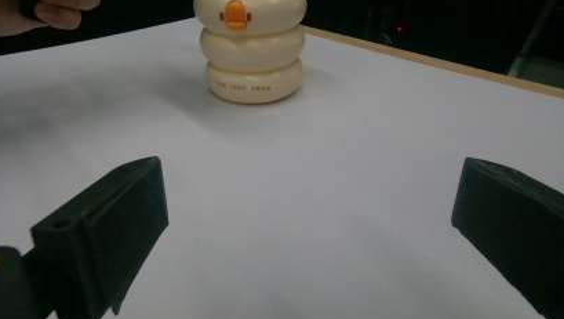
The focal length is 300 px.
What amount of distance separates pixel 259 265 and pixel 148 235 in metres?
0.09

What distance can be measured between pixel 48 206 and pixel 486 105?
374mm

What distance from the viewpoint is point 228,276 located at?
0.497 ft

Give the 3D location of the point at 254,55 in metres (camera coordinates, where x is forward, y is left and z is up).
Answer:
(0.260, 0.024, 0.090)

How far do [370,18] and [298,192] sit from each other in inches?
64.34

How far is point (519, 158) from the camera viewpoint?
226 millimetres

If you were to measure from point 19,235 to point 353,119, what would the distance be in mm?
251

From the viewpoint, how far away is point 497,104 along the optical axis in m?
0.29

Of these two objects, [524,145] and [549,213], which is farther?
[524,145]

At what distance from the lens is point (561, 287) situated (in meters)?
0.06

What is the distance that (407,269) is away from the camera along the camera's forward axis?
15.3 cm

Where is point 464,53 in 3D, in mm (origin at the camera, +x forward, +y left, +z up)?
(1438, -885, 516)

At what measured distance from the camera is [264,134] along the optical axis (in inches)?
10.02

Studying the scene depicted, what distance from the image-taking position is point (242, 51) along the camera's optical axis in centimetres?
25.7

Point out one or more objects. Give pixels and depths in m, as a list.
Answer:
- cup [254,53]: 0.259 m

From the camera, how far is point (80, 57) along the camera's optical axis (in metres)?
0.40

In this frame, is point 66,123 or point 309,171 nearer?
point 309,171

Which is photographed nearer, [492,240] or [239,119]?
[492,240]
